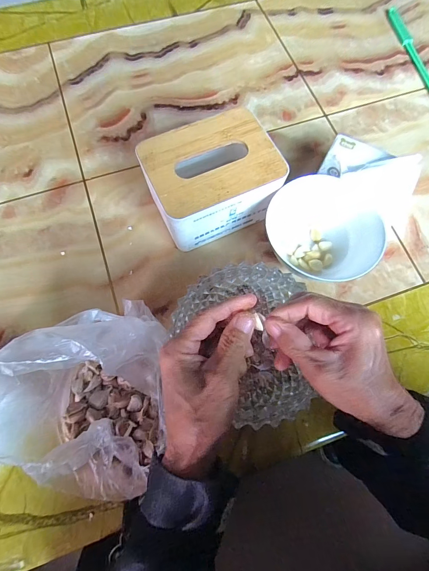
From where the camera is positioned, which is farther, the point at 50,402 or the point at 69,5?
the point at 69,5

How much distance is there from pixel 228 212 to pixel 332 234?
5.78 inches

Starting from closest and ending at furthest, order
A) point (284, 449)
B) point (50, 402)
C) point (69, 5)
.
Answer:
point (50, 402), point (284, 449), point (69, 5)

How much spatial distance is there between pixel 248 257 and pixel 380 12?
598mm

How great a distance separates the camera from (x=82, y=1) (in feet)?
1.92

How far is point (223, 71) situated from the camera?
0.53 meters

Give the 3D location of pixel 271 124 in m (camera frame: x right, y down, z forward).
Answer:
(0.095, -0.266, 0.495)

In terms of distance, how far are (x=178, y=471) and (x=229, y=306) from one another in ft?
0.44

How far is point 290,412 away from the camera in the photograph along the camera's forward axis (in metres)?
0.32

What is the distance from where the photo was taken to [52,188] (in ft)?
1.47

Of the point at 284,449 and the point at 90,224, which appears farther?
the point at 90,224

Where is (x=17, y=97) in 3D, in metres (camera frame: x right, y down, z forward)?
(-0.335, -0.319, 0.508)

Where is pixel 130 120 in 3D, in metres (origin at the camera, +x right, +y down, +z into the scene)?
(-0.138, -0.272, 0.492)

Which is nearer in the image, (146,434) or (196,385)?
(196,385)

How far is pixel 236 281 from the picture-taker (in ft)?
1.28

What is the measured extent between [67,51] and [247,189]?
482mm

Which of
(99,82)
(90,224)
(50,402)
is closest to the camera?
(50,402)

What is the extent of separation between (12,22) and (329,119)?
0.62 meters

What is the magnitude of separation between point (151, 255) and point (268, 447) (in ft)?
0.92

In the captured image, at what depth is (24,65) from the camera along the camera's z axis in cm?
53.3

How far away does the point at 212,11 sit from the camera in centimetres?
58.0

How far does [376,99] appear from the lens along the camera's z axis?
518 millimetres

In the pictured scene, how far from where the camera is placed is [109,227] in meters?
0.43
